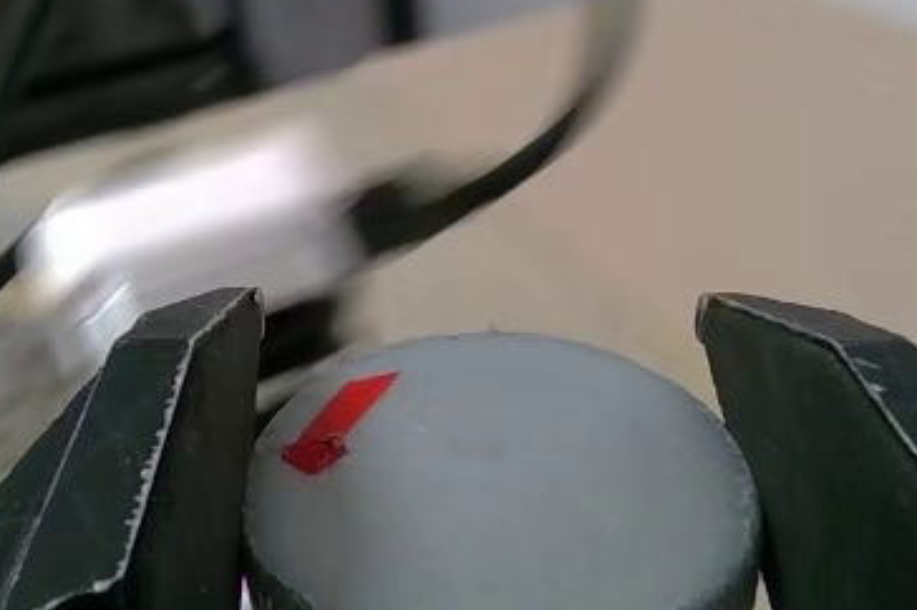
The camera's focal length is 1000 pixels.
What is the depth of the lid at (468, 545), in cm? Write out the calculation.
True span ≈ 4.3 cm
Edge pixels: (245, 545), (759, 545)
Apparent span = 759 - 245 = 514 px
Distance from the camera = focal length × true span / apparent span = 1000 × 4.3 / 514 = 8.4 cm
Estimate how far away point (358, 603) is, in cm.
8.0
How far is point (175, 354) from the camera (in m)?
0.07
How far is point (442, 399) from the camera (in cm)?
10.3
